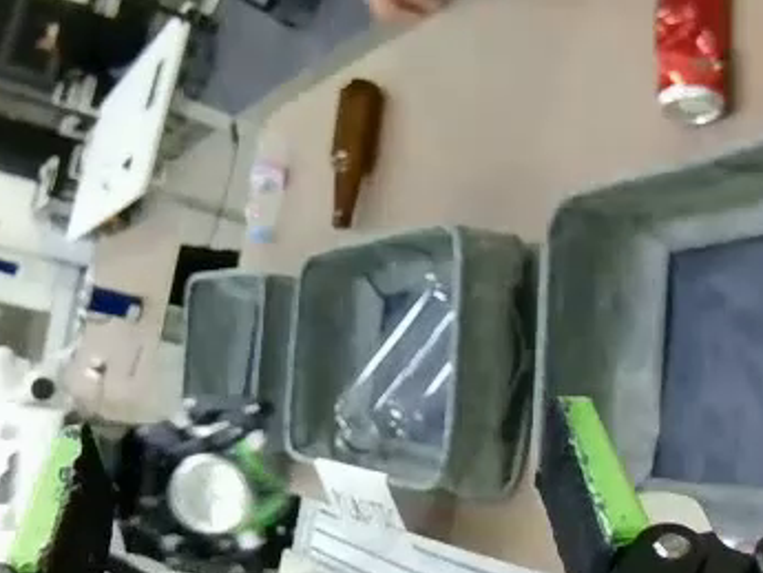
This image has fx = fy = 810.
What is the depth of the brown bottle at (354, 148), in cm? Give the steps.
Physical size ≈ 18.6 cm
Endpoints: (344, 225), (363, 81)
Size in pixels = √((363 − 344)² + (225 − 81)²) = 145 px
Distance = focal length × physical size / size in pixels = 810 × 18.6 / 145 = 103.9 cm
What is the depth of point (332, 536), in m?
1.129
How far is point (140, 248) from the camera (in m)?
2.392
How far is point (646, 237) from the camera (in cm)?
54.9
